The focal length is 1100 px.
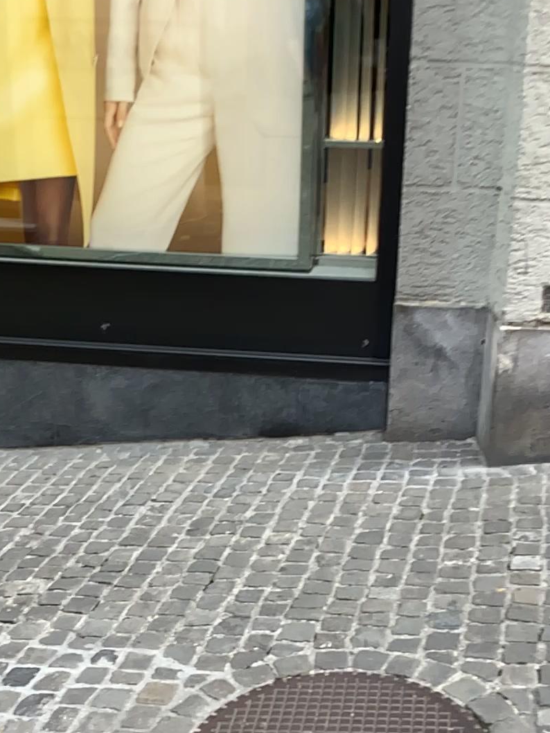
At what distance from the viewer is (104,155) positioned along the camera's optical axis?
4.62 metres

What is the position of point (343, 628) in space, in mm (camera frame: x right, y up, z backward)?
(197, -747, -3092)

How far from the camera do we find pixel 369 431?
460cm

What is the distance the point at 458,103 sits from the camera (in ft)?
13.6

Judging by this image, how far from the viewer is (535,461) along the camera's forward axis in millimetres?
4162

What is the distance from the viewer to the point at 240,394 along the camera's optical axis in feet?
15.3

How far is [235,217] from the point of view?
4.62 meters

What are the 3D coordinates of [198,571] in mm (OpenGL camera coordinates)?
(-249, -664, -3535)

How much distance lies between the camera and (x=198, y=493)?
418 centimetres

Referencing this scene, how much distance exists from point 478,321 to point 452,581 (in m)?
1.35

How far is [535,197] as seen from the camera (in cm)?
389

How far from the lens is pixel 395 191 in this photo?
4366 millimetres

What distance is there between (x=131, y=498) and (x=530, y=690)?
1.93 meters

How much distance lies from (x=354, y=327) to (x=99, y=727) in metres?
2.25

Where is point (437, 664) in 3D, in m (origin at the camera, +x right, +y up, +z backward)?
(0.43, -0.79, -2.87)
